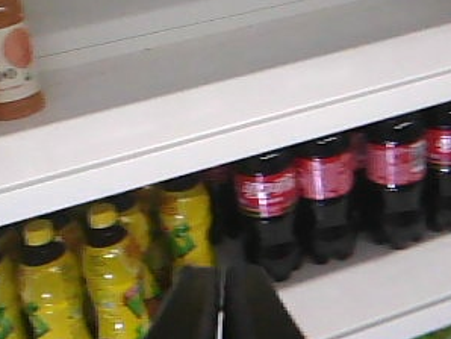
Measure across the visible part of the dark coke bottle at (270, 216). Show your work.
Physical size ~ 6.4 cm
Endpoints: (244, 220), (293, 213)
Size in the image = sqrt((293 - 244)**2 + (220 - 213)**2) = 49 px
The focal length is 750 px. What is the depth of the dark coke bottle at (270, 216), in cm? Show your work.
Depth = focal length * physical size / size in the image = 750 * 6.4 / 49 = 98.0 cm
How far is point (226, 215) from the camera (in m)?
1.04
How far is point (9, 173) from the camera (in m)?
0.72
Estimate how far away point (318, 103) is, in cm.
77.9
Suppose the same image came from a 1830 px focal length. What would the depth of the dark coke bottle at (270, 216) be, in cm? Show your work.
Depth = focal length * physical size / size in the image = 1830 * 6.4 / 49 = 239.0 cm
